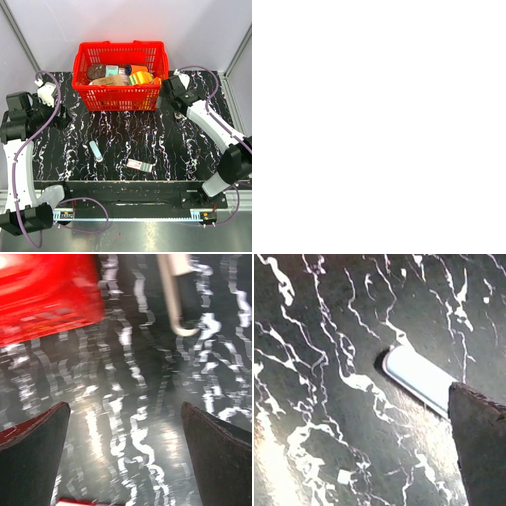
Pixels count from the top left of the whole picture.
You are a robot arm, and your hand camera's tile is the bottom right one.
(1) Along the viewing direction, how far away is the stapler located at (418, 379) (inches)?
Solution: 15.1
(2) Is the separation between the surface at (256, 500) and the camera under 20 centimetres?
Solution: nope
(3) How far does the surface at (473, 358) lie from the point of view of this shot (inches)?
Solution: 17.2
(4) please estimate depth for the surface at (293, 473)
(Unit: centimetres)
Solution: 40.8
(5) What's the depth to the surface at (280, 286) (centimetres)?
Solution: 40.8
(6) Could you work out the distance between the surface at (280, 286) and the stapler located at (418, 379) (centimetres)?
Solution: 16.6
